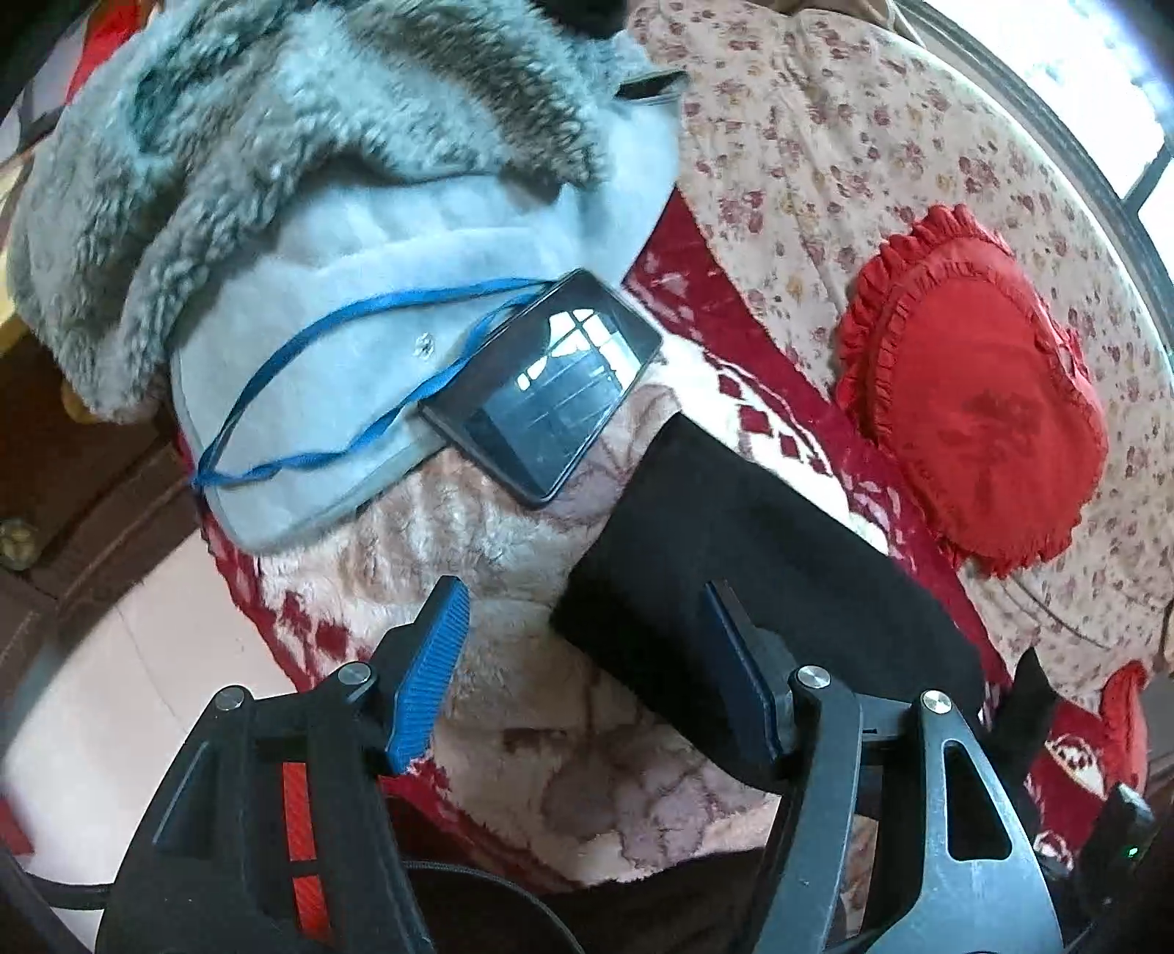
In the robot's view, is the phone wider than 0.1 meters? Reply YES or NO.
Answer:
NO.
Is the phone a place that the floral cover seen at 844,147 reaches by moving closer to the camera or farther from the camera?
Answer:
Closer.
Vertically in the frame, which direction is the pale blue fleece coat from the floral cover seen at 844,147: down or up?
Answer:
Down.
